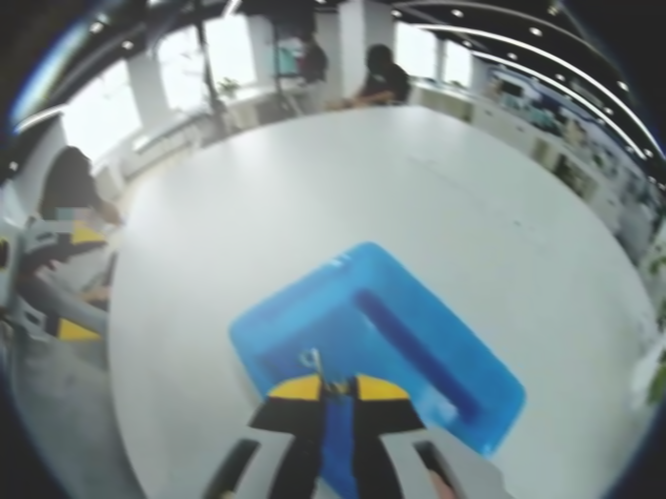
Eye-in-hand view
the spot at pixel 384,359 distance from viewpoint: 15.6 cm
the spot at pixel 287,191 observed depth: 32.4 cm
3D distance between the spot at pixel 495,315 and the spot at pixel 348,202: 22.7 cm
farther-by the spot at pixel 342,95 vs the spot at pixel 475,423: 305.9 cm
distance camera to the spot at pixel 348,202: 29.8 cm
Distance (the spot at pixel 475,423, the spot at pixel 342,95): 413.6 cm
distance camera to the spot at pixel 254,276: 22.0 cm
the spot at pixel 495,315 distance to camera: 17.4 cm
